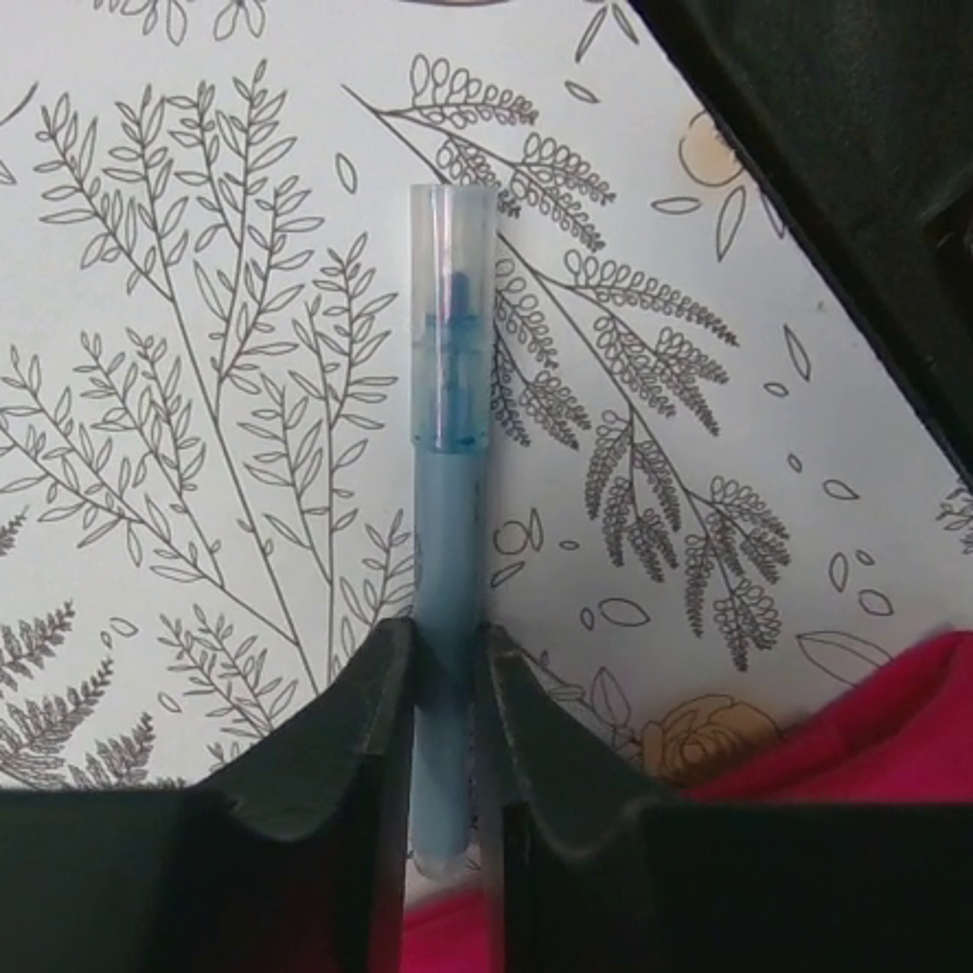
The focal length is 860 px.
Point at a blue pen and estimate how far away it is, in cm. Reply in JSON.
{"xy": [452, 218], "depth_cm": 12.5}
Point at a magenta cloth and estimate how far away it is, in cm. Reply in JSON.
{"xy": [939, 728], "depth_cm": 13.1}
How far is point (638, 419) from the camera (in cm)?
13.9
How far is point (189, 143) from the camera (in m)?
0.130
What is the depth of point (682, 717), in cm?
15.5
